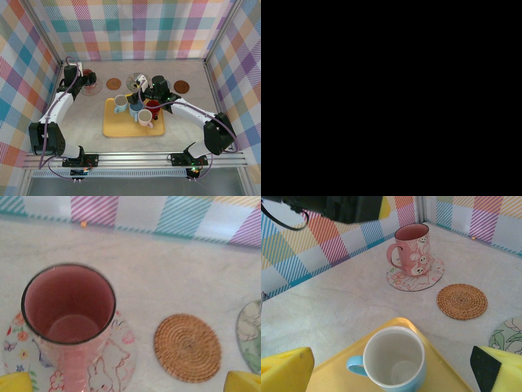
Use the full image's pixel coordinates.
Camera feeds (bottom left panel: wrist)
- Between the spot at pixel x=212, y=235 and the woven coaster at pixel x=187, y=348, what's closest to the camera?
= woven coaster at pixel x=187, y=348
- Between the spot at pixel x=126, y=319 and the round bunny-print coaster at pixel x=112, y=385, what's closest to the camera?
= round bunny-print coaster at pixel x=112, y=385
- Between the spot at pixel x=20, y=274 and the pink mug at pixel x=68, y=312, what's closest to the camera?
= pink mug at pixel x=68, y=312
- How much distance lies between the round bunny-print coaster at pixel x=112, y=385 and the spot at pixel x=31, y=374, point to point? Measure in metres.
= 0.105
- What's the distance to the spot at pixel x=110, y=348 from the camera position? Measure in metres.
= 0.304
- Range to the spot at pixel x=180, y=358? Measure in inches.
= 12.4
